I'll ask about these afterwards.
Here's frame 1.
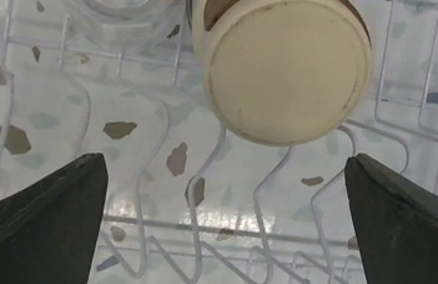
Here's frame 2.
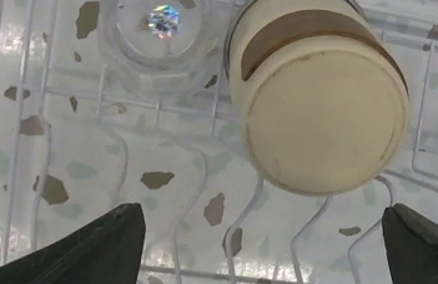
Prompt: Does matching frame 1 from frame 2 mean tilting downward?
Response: Yes

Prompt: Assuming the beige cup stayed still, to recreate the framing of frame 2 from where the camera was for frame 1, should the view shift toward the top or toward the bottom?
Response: Toward the top

